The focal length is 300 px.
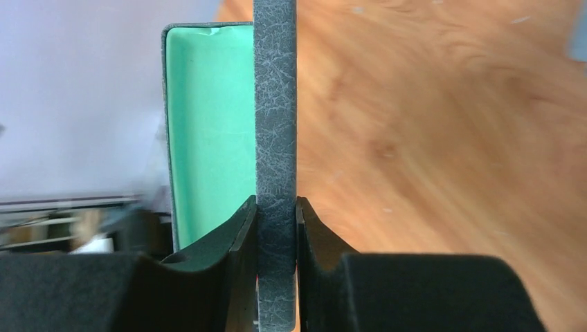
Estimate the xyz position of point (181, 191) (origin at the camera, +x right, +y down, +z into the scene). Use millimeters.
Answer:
(-74, 18, 201)

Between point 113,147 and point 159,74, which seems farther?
point 113,147

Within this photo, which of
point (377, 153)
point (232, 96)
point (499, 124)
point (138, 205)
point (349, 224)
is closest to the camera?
point (232, 96)

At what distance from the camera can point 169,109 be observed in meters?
0.191

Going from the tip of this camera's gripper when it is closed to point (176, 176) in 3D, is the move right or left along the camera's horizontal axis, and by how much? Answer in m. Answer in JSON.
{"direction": "left", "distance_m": 0.070}

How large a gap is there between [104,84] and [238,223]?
23.61 inches

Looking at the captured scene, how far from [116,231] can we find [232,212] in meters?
0.328

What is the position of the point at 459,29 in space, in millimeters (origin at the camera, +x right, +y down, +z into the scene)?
(133, -106, 231)

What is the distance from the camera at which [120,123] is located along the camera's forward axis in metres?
0.647

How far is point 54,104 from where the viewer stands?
55.1 cm

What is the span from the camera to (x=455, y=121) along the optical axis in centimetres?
23.4

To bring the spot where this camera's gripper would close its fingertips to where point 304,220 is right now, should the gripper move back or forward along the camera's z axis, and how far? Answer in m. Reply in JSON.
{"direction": "back", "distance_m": 0.042}

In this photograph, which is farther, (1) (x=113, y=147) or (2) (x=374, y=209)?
(1) (x=113, y=147)

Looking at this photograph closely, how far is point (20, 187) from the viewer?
64.4cm

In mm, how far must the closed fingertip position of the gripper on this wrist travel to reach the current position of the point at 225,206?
69

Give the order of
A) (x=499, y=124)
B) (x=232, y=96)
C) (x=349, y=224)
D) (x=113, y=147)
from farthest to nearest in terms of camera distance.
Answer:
(x=113, y=147), (x=349, y=224), (x=499, y=124), (x=232, y=96)

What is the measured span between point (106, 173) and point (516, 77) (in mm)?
808

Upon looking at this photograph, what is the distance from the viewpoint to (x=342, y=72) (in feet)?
1.037

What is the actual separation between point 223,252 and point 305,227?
32 mm

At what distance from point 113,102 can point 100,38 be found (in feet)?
0.448

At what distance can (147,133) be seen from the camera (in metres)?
0.700

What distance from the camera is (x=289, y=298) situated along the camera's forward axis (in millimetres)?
130

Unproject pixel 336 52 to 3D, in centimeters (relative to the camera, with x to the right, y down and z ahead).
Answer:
(5.0, -12.2, 32.3)

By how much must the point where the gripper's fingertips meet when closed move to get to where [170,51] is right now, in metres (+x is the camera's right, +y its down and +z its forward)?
(-0.069, -0.090, 0.036)

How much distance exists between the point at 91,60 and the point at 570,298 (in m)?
0.684

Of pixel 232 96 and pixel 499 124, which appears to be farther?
pixel 499 124

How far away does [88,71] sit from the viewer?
0.538 meters
